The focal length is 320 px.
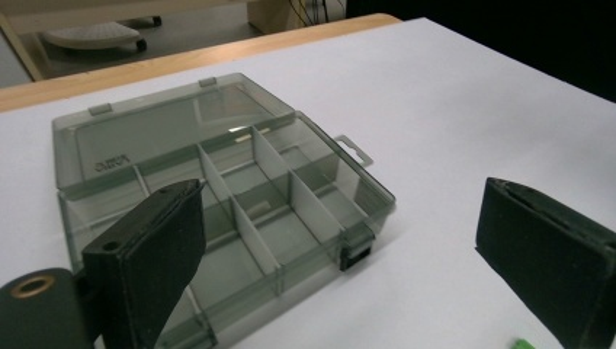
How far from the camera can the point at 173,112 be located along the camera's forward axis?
0.331 metres

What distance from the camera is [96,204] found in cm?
23.7

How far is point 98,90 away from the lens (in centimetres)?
39.2

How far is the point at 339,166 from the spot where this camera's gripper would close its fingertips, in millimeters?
158

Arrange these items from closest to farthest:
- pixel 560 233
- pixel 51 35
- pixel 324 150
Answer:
pixel 560 233 < pixel 324 150 < pixel 51 35

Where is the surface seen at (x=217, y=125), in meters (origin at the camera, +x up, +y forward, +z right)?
(0.050, 0.323, -0.093)

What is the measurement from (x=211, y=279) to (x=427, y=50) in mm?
475

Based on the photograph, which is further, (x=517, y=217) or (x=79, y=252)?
(x=79, y=252)

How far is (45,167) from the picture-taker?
27.7 cm

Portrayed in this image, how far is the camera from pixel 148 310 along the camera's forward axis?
0.212 ft

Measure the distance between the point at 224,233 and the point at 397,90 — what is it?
0.293m

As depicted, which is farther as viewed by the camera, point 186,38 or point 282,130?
point 186,38

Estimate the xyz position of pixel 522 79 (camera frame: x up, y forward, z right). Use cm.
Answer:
(14.0, 45.8, 31.3)

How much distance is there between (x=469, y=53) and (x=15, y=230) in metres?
0.602

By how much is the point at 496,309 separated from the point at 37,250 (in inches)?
12.75

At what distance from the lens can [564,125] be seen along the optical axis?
1.242 ft

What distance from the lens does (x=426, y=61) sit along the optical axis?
0.475 metres

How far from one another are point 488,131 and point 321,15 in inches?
64.61

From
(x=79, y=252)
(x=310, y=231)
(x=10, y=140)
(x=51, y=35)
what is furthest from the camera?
(x=51, y=35)

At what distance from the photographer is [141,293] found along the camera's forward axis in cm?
6.3

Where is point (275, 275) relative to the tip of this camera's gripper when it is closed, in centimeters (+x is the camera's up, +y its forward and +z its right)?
(-5.1, 7.1, -2.9)

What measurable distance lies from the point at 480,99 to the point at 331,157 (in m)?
0.269

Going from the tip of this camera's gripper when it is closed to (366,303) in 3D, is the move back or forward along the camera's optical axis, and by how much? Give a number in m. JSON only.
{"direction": "forward", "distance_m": 0.099}

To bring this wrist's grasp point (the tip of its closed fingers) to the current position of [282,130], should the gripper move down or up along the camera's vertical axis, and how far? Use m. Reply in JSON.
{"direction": "up", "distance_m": 0.049}

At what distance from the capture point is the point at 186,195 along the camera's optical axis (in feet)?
0.269

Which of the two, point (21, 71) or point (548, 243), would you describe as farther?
point (21, 71)

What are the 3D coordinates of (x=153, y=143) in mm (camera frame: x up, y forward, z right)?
(29, 291, -143)
